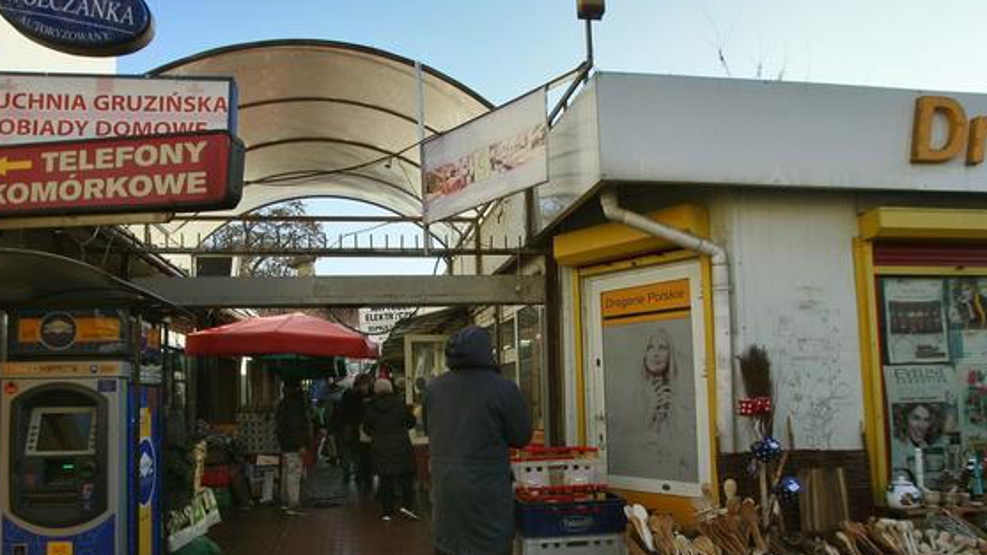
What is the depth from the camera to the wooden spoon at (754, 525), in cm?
367.8
